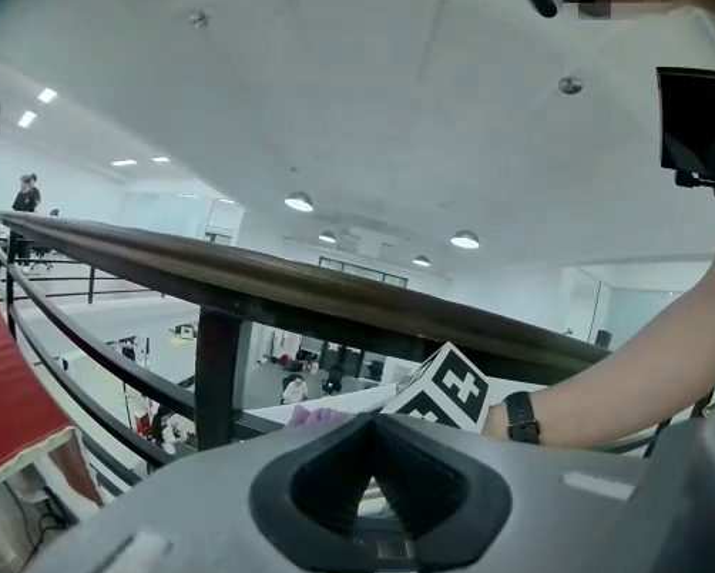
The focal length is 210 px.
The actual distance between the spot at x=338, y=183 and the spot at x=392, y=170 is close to 1.42 m.
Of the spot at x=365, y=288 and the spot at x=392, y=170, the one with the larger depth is the spot at x=392, y=170.
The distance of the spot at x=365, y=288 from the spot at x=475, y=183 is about 4.36 m.
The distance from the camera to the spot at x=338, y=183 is 4.83 m.
